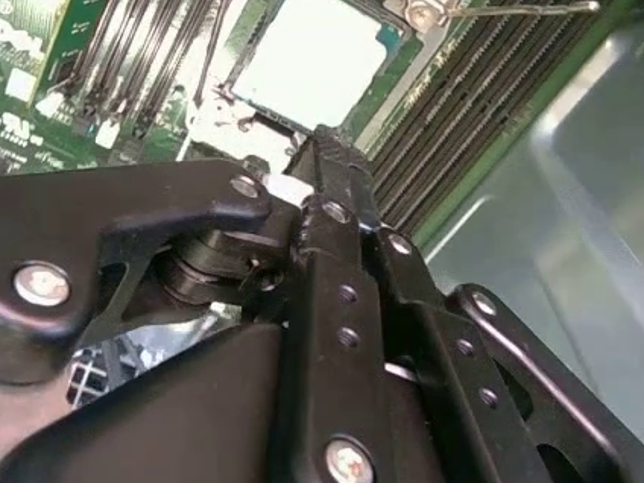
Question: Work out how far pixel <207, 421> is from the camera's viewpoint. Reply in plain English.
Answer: The camera is 6.8 cm from pixel <207, 421>.

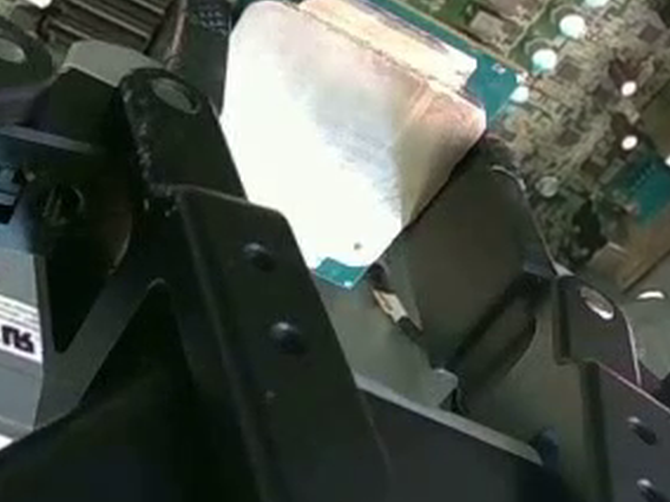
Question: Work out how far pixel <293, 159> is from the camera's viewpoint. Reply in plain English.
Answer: The camera is 14.7 cm from pixel <293, 159>.

